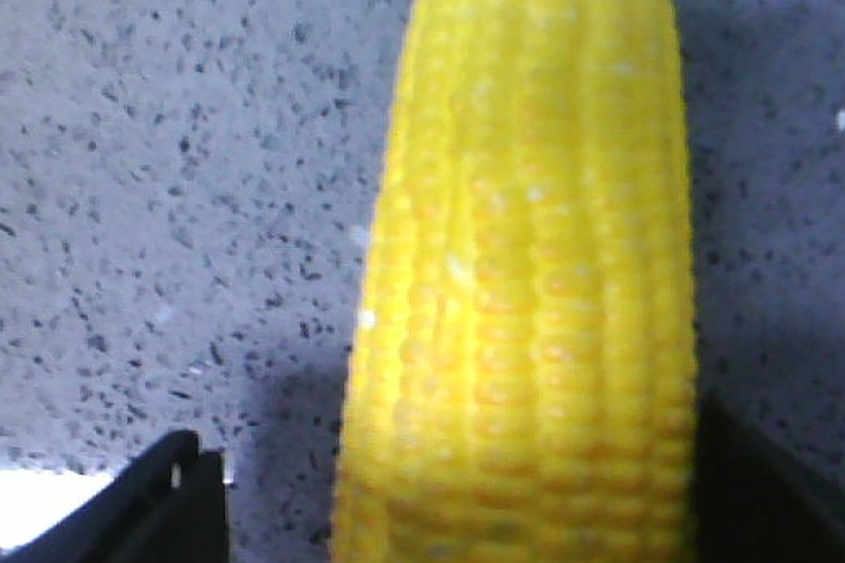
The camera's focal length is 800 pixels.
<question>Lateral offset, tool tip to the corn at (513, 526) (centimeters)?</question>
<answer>Right by 0.6 cm</answer>
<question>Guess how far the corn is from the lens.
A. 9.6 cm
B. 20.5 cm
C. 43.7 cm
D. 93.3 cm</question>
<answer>A</answer>
